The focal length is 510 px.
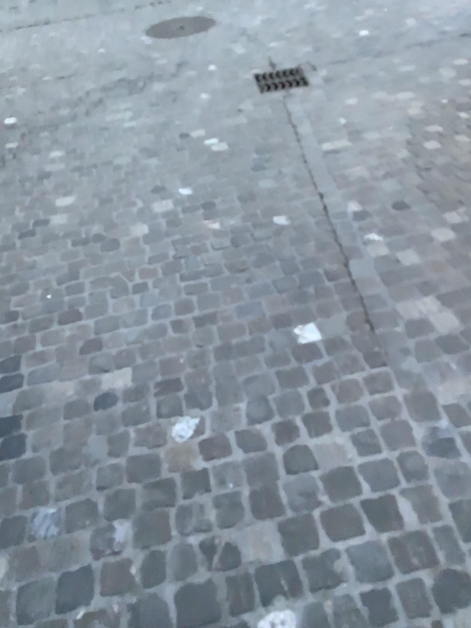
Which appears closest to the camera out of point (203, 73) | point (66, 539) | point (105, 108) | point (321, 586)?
point (321, 586)

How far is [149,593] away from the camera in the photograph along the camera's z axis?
1.22 metres

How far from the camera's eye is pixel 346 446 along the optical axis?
148 centimetres

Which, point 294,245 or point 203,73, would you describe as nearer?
point 294,245

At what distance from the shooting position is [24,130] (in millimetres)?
3924

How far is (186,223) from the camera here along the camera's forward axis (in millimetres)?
2564

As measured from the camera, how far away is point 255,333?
1890 mm

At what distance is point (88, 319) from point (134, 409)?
0.56 metres

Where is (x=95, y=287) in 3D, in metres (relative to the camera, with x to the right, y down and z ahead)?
(-0.60, -0.09, 2.23)

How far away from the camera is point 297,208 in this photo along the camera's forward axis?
2.55 metres

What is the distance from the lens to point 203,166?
3.05 meters

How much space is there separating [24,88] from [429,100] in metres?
3.61

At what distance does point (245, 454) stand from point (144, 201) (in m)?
1.73

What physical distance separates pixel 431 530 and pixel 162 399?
2.87 feet

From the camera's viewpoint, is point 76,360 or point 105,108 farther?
point 105,108

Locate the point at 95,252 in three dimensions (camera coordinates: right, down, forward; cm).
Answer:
(-66, -26, 245)

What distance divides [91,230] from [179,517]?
1679 mm

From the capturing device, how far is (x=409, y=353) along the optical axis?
67.8 inches

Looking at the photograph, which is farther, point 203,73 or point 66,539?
point 203,73

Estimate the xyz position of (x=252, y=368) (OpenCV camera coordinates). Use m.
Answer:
(0.06, 0.21, 1.76)

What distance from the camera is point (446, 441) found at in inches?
56.9

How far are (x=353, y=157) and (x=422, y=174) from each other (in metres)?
0.42

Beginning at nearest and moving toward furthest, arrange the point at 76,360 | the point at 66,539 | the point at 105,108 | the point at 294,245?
the point at 66,539
the point at 76,360
the point at 294,245
the point at 105,108
